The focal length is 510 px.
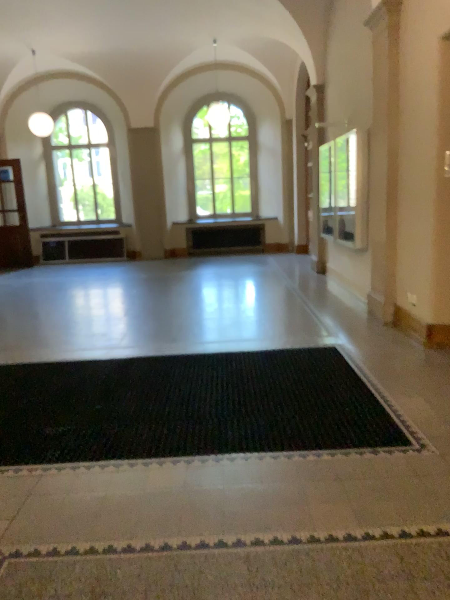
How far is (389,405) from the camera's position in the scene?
3.43 m

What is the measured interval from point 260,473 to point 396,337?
277cm

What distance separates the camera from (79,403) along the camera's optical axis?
149 inches

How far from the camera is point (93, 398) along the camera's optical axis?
12.7 ft

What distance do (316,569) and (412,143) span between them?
3.94 meters

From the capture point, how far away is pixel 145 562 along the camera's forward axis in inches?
80.9

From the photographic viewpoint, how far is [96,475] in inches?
108

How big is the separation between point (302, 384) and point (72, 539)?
217 centimetres

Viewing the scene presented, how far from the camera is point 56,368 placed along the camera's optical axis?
181 inches

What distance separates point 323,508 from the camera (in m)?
2.35

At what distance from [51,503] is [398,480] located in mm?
1739

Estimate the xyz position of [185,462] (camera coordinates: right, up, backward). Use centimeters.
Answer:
(-22, -95, -285)

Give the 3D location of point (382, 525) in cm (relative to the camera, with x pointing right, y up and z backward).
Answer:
(69, -102, -222)

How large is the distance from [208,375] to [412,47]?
3.55 metres

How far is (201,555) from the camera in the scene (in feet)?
6.82

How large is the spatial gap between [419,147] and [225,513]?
3677 mm

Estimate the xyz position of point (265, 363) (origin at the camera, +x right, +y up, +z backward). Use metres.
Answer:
(0.36, -0.62, -4.52)

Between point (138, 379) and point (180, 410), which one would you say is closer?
point (180, 410)

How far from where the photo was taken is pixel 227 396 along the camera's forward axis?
149 inches
